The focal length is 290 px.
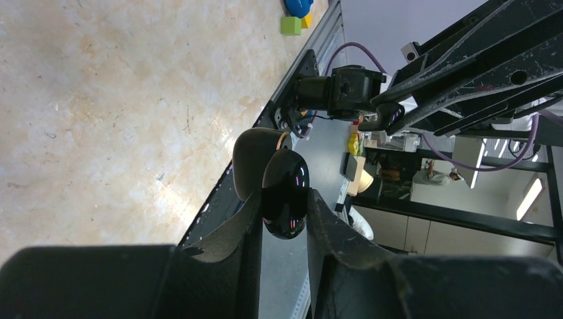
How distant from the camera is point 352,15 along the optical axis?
71.3 cm

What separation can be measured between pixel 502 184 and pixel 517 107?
5.067m

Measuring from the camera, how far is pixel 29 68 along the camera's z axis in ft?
0.617

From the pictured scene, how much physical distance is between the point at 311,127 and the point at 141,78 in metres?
0.401

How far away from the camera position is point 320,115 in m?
0.674

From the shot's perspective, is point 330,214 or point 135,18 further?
point 135,18

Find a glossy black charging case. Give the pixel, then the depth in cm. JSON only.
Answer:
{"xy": [284, 193], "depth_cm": 13.0}

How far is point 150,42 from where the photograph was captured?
264 mm

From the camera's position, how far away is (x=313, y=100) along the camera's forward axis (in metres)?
0.509

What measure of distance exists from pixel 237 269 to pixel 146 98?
0.831 feet

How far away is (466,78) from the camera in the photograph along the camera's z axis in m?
0.167

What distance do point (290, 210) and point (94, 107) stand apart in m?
0.195

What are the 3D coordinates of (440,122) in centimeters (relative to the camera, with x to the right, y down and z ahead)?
(11.3, -2.7, 21.0)

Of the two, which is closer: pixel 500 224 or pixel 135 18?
pixel 135 18

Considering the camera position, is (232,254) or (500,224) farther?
(500,224)

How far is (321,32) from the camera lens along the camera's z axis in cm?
62.4

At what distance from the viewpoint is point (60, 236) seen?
8.61 inches

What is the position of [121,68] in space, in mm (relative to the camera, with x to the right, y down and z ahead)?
(-141, -77, 243)
